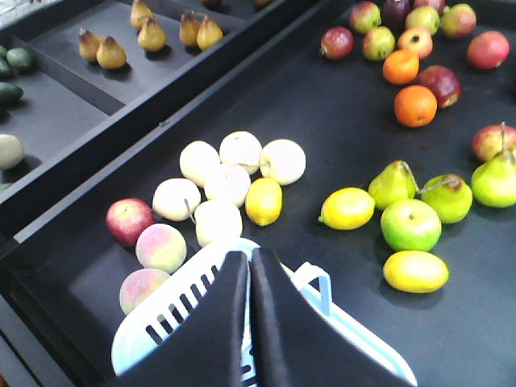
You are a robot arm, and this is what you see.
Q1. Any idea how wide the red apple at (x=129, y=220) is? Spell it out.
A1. Seven centimetres.

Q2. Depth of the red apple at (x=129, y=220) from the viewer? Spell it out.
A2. Sixty-five centimetres.

